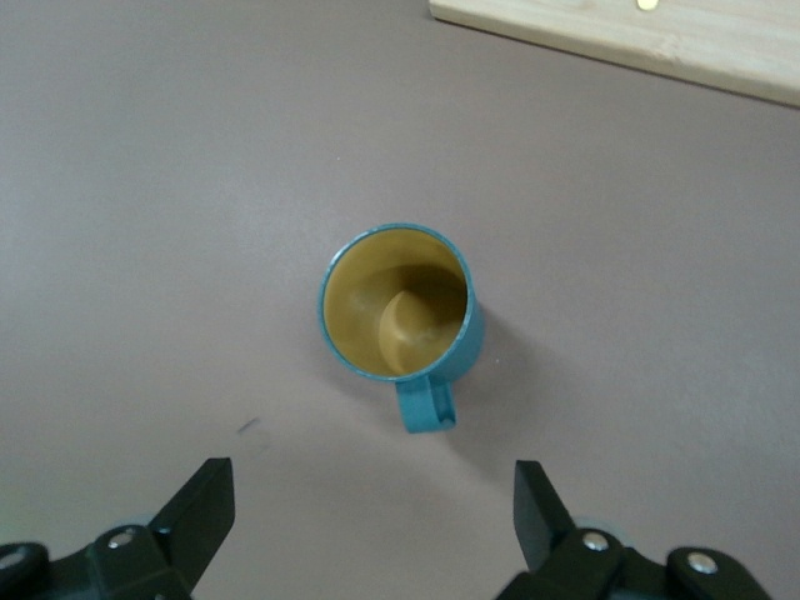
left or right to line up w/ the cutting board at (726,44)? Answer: right
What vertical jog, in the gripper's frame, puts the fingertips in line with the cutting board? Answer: 0.221m up
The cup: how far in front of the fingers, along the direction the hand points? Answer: approx. 0.182m
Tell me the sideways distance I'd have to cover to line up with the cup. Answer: 0.009m right
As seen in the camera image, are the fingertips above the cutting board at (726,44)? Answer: no
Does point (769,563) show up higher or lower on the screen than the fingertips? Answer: lower
